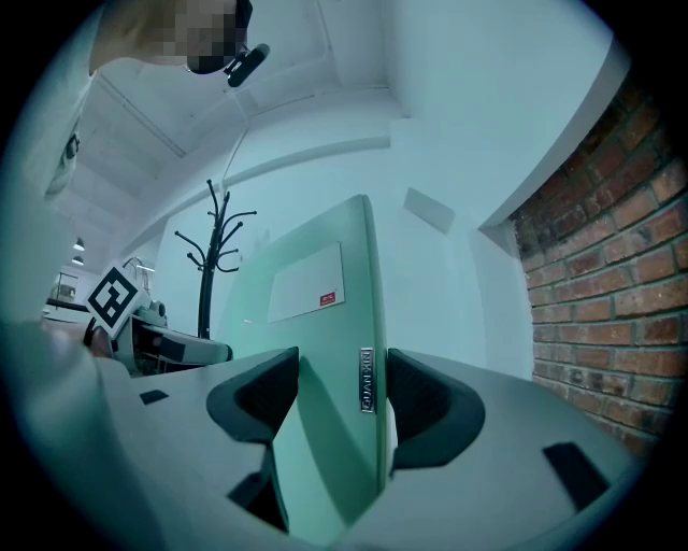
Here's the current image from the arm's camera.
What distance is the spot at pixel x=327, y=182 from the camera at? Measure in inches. 33.2 in.
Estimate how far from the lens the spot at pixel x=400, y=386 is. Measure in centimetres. 7.2 cm.
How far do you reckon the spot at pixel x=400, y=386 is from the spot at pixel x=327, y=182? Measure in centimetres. 96.4 cm.
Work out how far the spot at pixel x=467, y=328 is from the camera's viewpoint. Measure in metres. 0.493 m.
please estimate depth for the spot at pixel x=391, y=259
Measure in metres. 0.666 m.
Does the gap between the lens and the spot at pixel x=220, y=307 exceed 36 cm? Yes.
